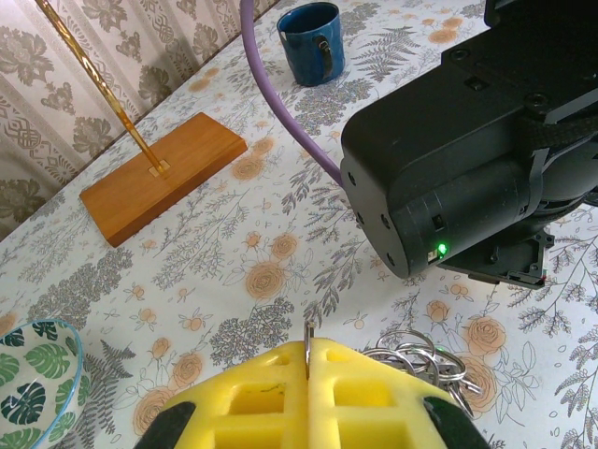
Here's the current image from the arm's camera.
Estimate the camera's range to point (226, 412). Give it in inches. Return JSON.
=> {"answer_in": 2.5}
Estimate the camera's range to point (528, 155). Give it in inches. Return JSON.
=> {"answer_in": 4.9}
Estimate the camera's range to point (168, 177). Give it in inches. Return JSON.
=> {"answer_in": 18.6}
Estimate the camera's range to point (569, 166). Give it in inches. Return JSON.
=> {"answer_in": 5.7}
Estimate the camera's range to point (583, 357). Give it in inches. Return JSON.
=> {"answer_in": 10.1}
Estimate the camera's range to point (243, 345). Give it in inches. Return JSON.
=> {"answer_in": 12.8}
